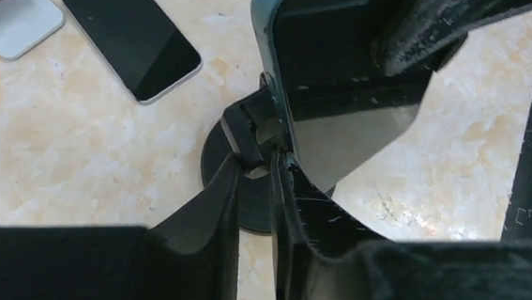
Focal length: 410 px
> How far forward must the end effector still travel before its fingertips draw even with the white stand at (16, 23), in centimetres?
The forward distance from the fingertips along the gripper's pointing direction to the white stand at (16, 23) is 21.9 cm.
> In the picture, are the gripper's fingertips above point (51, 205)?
Yes.
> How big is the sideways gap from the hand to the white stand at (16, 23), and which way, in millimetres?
In the left-right direction, the white stand at (16, 23) is displaced from the claw by 229 mm to the left.
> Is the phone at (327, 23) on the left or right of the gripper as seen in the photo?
In this image, the phone at (327, 23) sits on the gripper's right.
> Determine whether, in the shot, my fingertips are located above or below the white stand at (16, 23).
In the shot, the fingertips are below the white stand at (16, 23).
